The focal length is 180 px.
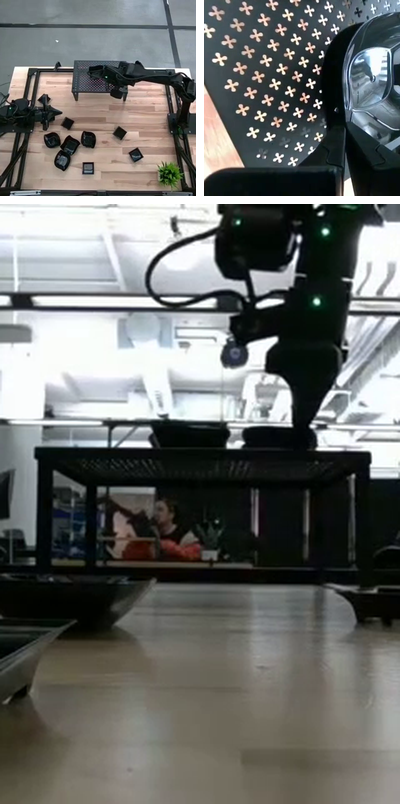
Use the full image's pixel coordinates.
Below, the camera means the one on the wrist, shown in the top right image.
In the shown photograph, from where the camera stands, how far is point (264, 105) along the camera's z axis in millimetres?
120

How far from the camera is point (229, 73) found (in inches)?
4.40

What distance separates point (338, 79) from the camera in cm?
12.7

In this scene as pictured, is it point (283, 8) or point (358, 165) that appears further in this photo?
point (283, 8)

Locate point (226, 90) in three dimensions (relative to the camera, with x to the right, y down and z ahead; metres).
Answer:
(-0.044, -0.005, 0.112)

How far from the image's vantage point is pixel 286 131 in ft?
0.41

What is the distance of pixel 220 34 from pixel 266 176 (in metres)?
0.10

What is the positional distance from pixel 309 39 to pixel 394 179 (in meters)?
0.11

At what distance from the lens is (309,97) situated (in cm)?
12.9

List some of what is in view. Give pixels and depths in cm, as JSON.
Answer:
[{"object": "mini shaped plate", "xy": [386, 77], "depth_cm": 13.8}]

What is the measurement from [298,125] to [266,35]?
0.06 meters

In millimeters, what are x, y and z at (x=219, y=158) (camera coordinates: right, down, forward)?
(-104, 78, 245)

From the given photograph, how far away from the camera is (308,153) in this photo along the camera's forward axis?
0.13 meters

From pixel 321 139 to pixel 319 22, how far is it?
86mm

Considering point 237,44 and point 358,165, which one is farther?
point 237,44

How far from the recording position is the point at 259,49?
115mm

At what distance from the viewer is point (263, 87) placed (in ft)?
0.39

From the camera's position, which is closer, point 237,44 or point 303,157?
point 237,44
